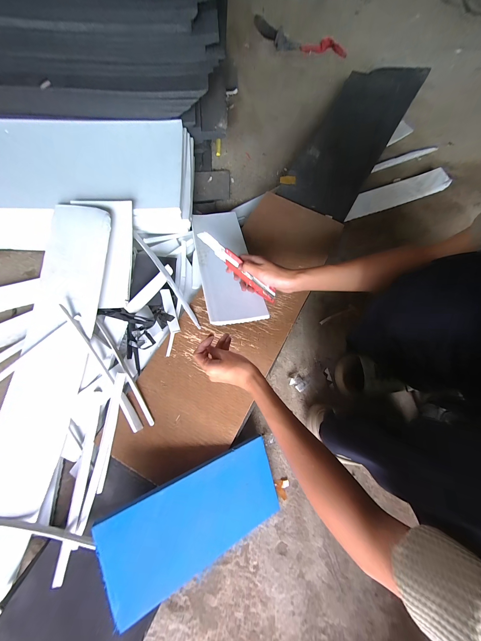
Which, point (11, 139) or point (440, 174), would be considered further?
point (440, 174)

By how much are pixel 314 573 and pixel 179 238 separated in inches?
30.11

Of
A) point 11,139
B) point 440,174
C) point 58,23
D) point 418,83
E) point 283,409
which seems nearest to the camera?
point 283,409

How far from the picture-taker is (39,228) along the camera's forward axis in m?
0.566

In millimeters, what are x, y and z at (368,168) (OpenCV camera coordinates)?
(416, -494, 698)

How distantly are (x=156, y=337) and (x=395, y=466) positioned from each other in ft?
1.674

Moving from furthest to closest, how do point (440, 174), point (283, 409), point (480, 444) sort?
point (440, 174), point (480, 444), point (283, 409)

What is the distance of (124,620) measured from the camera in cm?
29.9

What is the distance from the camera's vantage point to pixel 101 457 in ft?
1.299

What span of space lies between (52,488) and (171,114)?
0.874 metres

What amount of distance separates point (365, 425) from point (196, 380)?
356 millimetres

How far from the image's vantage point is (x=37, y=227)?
0.564m

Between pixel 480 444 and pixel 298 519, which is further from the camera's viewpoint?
pixel 298 519

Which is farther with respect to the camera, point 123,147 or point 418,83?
point 418,83

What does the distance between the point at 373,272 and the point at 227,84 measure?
904 mm

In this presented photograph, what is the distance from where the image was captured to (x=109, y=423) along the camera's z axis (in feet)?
1.328

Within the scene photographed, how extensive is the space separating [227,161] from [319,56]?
2.575ft

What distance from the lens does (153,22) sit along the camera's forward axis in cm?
42.4

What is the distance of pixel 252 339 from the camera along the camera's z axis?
1.541ft

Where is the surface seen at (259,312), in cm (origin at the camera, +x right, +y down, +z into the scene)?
(3.6, -1.5, 42.1)

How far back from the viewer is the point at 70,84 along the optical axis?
1.640 feet

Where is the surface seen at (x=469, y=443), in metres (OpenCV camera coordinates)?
(0.398, 0.214, 0.373)

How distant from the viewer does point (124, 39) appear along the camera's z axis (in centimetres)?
44.6
